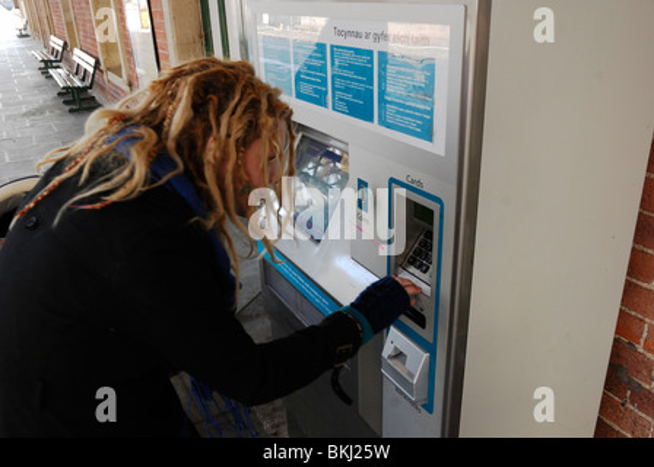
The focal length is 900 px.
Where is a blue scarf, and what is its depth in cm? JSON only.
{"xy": [189, 199], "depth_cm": 165.2}
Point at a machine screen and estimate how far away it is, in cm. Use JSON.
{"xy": [318, 184], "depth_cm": 226.9}
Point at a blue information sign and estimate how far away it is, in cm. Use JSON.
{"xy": [408, 94], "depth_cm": 176.4}
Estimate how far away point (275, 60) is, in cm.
220.9
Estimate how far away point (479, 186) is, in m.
1.687
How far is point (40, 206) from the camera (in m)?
1.683
